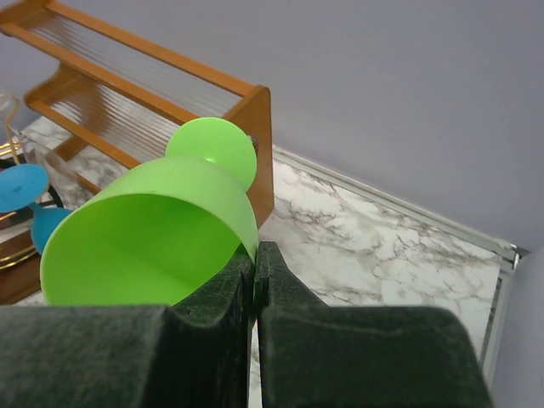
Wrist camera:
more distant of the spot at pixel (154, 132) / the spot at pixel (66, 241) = the spot at pixel (154, 132)
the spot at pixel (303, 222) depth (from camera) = 26.5 in
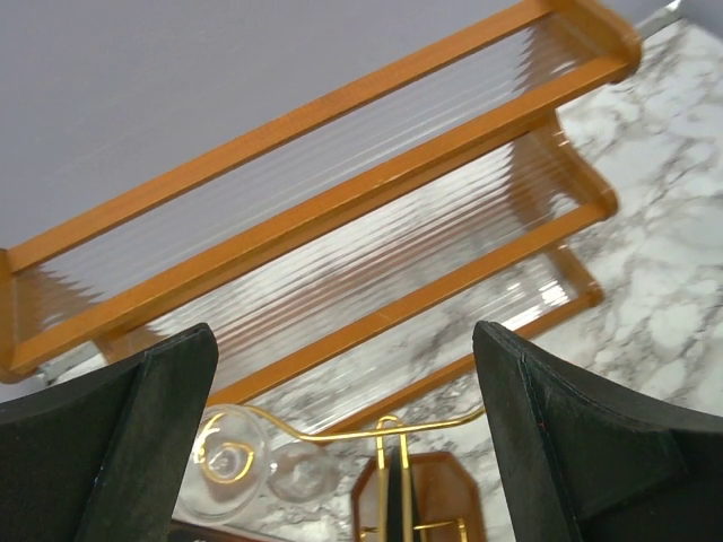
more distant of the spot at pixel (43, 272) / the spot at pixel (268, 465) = the spot at pixel (43, 272)
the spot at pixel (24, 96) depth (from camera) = 15.1 in
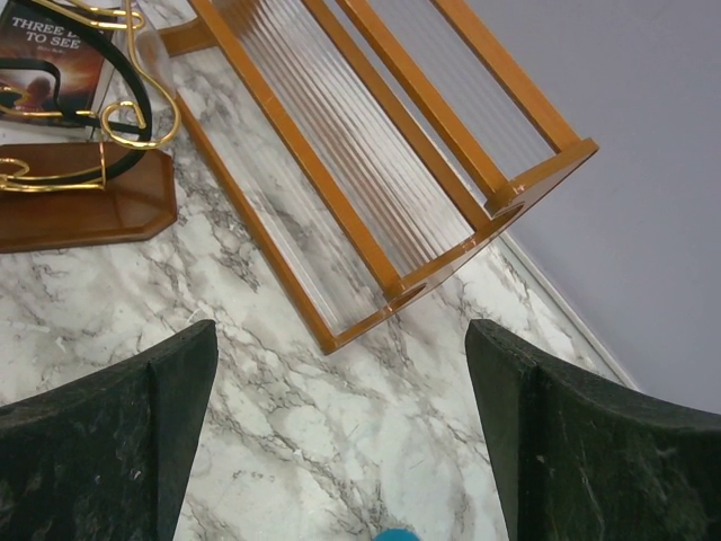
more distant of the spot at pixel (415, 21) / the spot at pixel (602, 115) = the spot at pixel (602, 115)
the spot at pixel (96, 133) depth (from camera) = 21.8 in
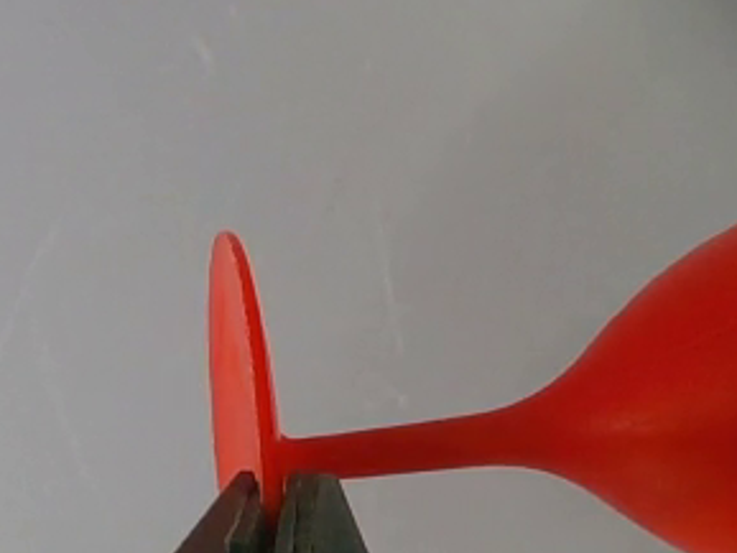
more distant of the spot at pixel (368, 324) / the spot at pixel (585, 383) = the spot at pixel (368, 324)
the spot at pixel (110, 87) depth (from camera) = 15.4 in
